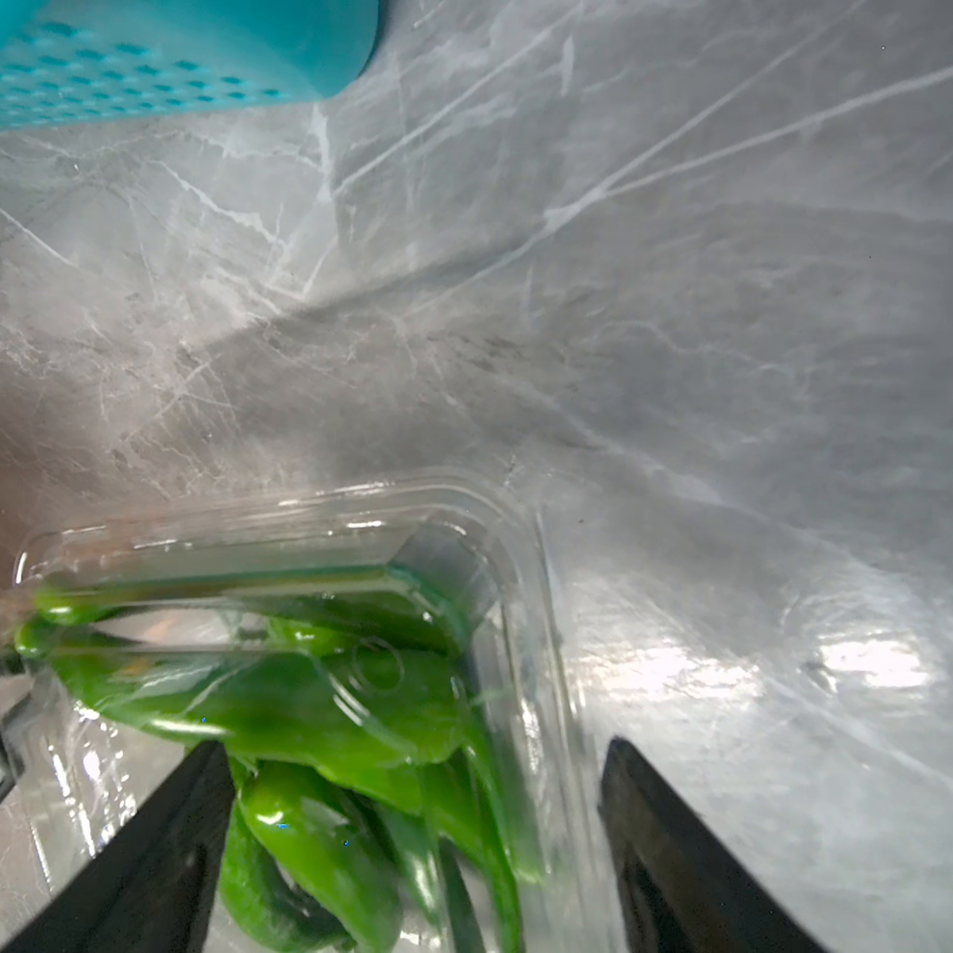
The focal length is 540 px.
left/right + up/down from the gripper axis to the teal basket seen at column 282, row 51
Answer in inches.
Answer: It's 1.1 in left and 4.3 in up.
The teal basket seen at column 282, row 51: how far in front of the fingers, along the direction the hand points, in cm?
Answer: About 6.9 cm.
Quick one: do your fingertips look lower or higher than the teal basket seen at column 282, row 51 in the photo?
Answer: In the photo, the fingertips appear lower than the teal basket seen at column 282, row 51.
